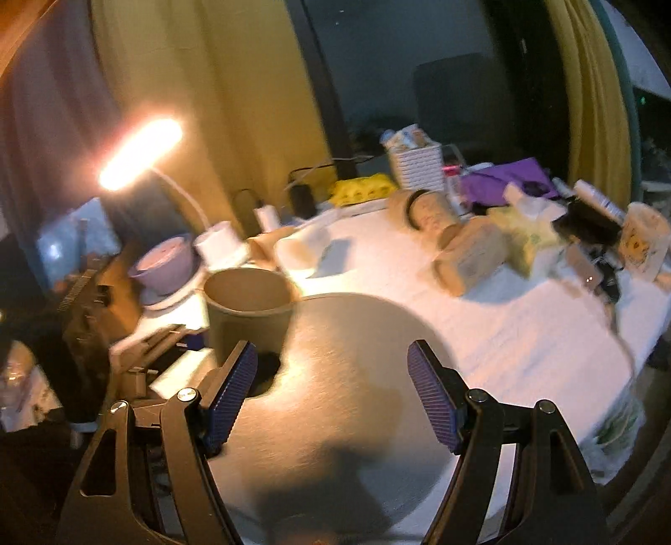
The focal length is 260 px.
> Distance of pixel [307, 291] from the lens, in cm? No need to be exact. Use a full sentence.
From where the picture was taken, pixel [307, 291] is about 38cm away.
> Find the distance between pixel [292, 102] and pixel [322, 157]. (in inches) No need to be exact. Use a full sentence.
From pixel [292, 102] to pixel [322, 157] it is 5in.
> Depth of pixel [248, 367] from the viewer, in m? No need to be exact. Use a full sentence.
Pixel [248, 367] has a depth from the camera of 0.10m.
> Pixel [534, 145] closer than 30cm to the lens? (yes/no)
No.
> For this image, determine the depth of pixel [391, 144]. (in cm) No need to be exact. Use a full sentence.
Pixel [391, 144] sits 47cm from the camera.
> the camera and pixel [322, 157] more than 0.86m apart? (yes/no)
No.
